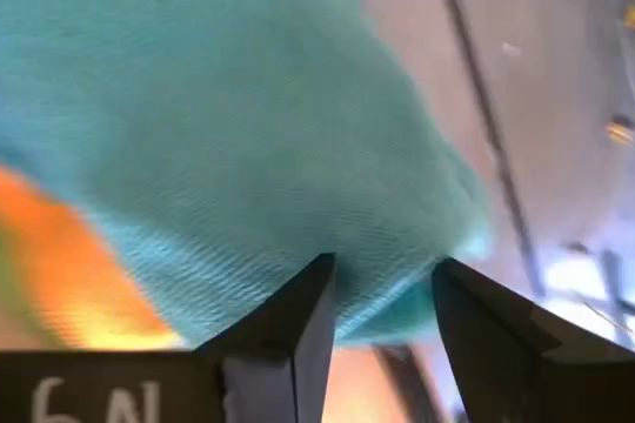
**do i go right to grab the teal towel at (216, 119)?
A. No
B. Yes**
A

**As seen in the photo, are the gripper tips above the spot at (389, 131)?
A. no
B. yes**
A

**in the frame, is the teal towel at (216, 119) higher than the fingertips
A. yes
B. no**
A

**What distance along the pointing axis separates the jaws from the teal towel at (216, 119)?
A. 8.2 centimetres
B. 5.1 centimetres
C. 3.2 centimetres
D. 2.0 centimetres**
C

